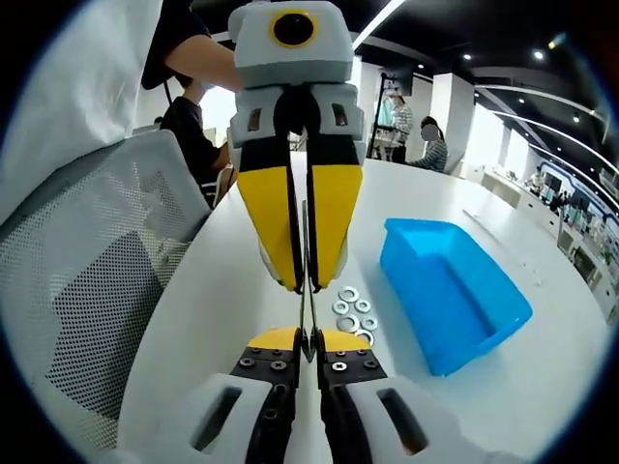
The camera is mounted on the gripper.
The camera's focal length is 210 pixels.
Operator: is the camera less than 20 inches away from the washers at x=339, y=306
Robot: Yep
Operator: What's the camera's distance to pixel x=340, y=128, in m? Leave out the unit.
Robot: 0.090
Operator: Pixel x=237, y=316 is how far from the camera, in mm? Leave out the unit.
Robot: 155
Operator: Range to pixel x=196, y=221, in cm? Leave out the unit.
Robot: 27.9
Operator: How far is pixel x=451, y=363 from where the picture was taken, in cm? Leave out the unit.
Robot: 9.6
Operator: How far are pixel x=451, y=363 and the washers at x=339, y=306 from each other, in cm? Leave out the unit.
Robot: 10.9
